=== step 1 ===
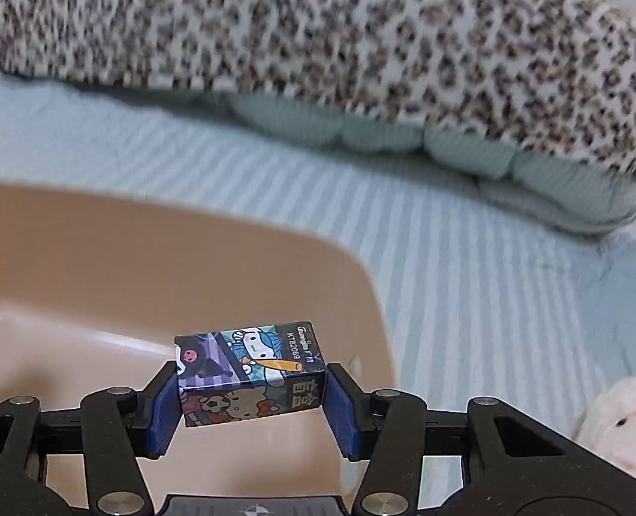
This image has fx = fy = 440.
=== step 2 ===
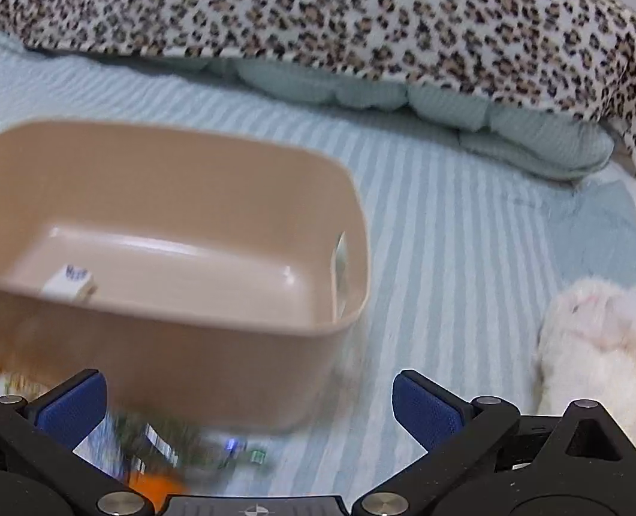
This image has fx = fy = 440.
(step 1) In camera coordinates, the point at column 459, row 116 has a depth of five hundred fifty-one millimetres.
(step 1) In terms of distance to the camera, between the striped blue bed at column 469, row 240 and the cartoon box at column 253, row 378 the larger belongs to the striped blue bed.
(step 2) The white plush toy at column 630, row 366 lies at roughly two hundred seventy-two millimetres from the camera.
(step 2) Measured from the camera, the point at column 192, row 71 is seven hundred twenty millimetres away.
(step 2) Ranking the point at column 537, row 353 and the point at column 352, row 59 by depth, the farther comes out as the point at column 352, row 59.
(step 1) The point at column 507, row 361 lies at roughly three hundred eighty-two millimetres from the camera.
